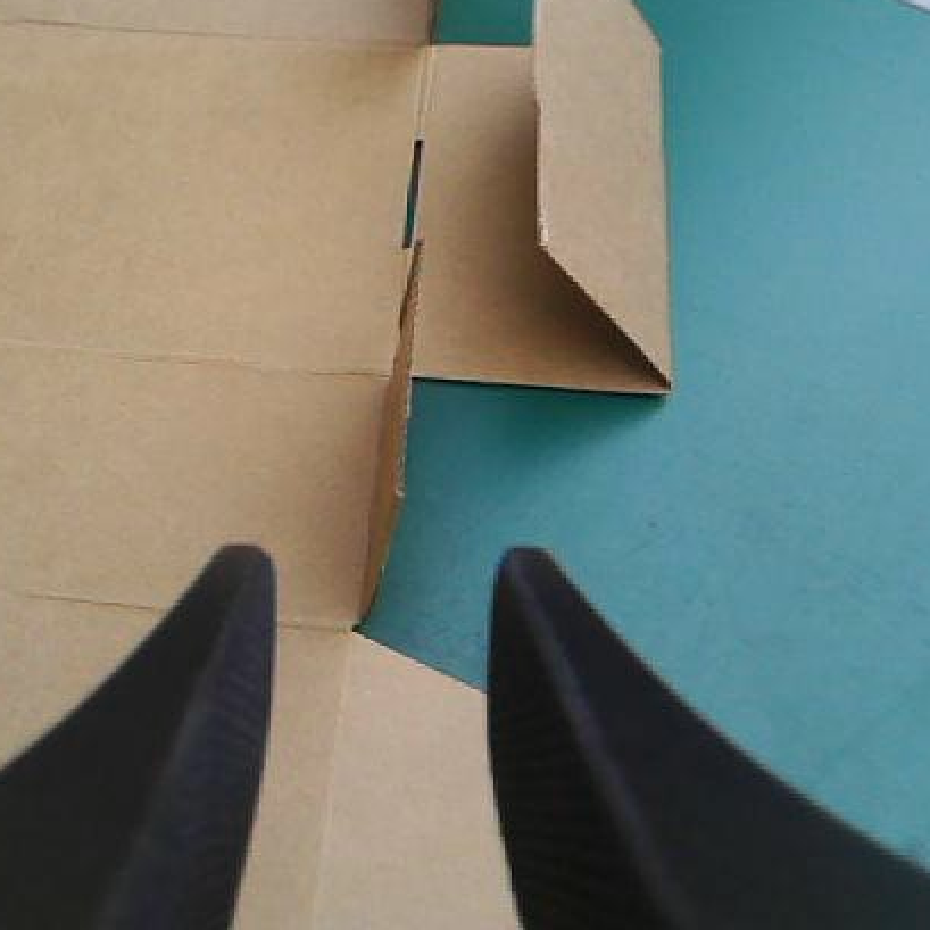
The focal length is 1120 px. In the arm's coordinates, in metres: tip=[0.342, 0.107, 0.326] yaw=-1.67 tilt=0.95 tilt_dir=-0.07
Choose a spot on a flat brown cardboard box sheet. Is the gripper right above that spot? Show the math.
Flat brown cardboard box sheet: at (98, 201)
Spot straight below the gripper: (386, 912)
Error right in the image ~ -0.123 m
Error up in the image ~ 0.266 m
Image right, in the arm's axes = (cos(yaw), sin(yaw)) = (cos(-1.67), sin(-1.67)) = (-0.099, -0.995)
Image up, in the arm's axes = (-sin(yaw), cos(yaw)) = (0.995, -0.099)
Move = error right * image right + error up * image up = -0.123 * (-0.099, -0.995) + 0.266 * (0.995, -0.099) = (0.277, 0.096) m
Goal = tip + move = (0.342, 0.107) + (0.277, 0.096) = (0.619, 0.203) m
Distance to move = sqrt(0.277**2 + 0.096**2) = 0.293 m
Lined up (within 0.02 m)? 0.293 >= 0.02, so no
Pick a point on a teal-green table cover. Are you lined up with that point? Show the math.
Teal-green table cover: at (872, 430)
Spot straight below the gripper: (386, 912)
Error right in the image ~ 0.173 m
Error up in the image ~ 0.158 m
Image right, in the arm's axes = (cos(yaw), sin(yaw)) = (cos(-1.67), sin(-1.67)) = (-0.099, -0.995)
Image up, in the arm's axes = (-sin(yaw), cos(yaw)) = (0.995, -0.099)
Move = error right * image right + error up * image up = 0.173 * (-0.099, -0.995) + 0.158 * (0.995, -0.099) = (0.140, -0.188) m
Goal = tip + move = (0.342, 0.107) + (0.140, -0.188) = (0.482, -0.081) m
Distance to move = sqrt(0.140**2 + (-0.188)**2) = 0.234 m
Lined up (within 0.02 m)? 0.234 >= 0.02, so no
